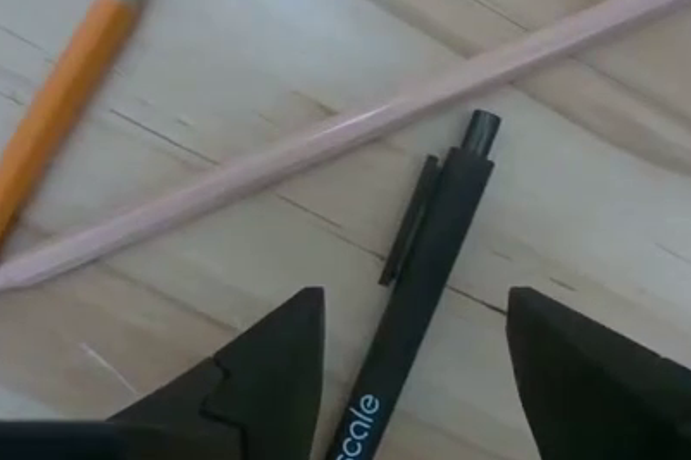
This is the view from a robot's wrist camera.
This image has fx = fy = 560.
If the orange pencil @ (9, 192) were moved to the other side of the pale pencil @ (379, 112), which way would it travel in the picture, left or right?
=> right
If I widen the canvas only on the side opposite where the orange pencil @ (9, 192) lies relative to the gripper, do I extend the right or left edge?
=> right
